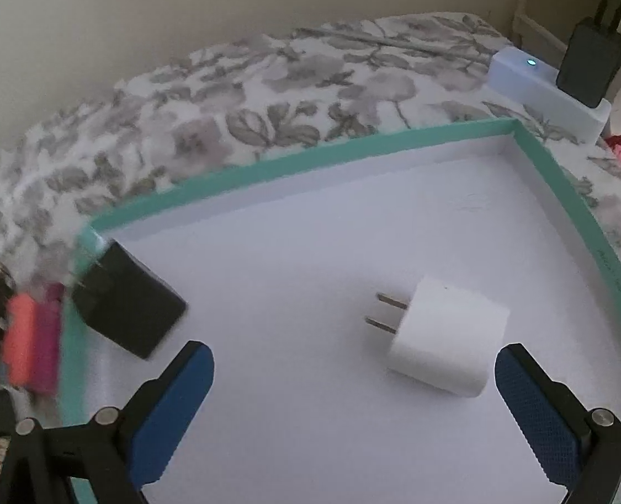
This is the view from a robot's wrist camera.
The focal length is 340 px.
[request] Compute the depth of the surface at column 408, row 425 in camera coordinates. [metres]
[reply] 0.132 metres
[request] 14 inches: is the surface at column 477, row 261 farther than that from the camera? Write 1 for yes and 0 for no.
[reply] 0
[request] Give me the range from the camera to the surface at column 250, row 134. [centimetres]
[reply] 24.7 centimetres
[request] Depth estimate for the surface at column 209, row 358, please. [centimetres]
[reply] 10.5 centimetres
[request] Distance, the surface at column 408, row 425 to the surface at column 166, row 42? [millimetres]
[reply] 496 millimetres
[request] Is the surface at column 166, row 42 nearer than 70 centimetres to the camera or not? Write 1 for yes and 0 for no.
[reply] 1
